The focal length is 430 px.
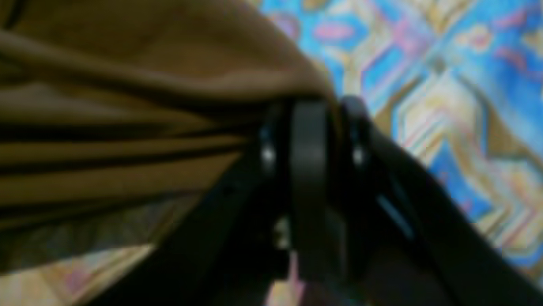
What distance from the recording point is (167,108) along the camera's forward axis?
14.4cm

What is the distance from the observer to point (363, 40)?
166 mm

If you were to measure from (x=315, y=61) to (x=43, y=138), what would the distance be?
0.10 m

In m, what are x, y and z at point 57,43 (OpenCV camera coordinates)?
(-0.070, -0.036, 0.152)

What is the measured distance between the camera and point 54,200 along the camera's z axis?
145 millimetres

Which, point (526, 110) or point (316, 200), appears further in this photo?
point (526, 110)

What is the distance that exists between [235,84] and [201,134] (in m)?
0.02

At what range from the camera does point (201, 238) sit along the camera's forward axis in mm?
71

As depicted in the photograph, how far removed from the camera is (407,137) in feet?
0.51

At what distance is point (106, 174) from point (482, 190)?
0.13 m

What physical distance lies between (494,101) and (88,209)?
0.483 ft

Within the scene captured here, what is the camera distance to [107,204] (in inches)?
5.74

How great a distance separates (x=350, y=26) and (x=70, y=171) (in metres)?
0.11

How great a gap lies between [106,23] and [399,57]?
0.10 metres

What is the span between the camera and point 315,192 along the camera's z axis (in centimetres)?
9.3

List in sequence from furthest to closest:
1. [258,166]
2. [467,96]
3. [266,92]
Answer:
[467,96] → [266,92] → [258,166]

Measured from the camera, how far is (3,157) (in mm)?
148

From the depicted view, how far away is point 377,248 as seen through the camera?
0.09 m

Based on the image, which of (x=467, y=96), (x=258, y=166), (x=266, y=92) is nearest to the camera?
(x=258, y=166)

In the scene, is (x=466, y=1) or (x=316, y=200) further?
(x=466, y=1)

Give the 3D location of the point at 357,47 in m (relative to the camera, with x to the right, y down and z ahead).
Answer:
(0.034, -0.041, 0.165)

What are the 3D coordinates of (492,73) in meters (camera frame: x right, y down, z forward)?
(0.085, -0.031, 0.158)

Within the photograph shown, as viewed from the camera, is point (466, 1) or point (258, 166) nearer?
point (258, 166)
